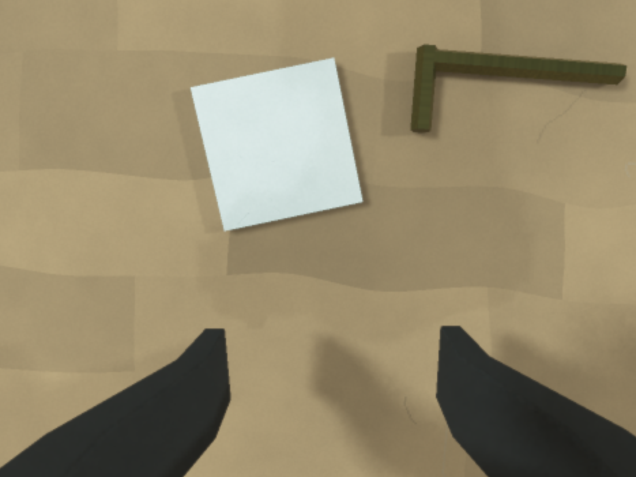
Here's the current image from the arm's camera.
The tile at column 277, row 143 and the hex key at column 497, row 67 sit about 78mm from each other.
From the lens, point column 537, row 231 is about 142mm away.
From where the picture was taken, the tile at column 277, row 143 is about 136mm away.
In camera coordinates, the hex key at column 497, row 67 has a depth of 132mm.
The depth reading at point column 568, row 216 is 142mm.
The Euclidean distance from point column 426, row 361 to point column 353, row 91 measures 100mm.
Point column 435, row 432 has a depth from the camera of 147mm.
